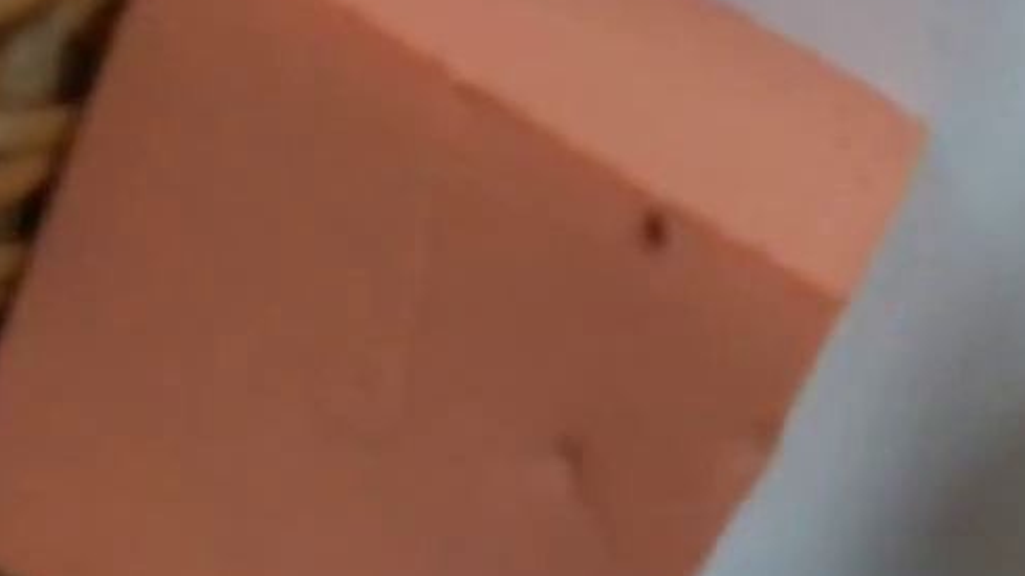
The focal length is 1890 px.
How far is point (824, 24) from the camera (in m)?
0.11
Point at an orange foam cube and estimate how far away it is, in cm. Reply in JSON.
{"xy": [390, 357], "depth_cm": 8.2}
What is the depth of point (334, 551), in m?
0.09
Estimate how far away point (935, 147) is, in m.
0.11
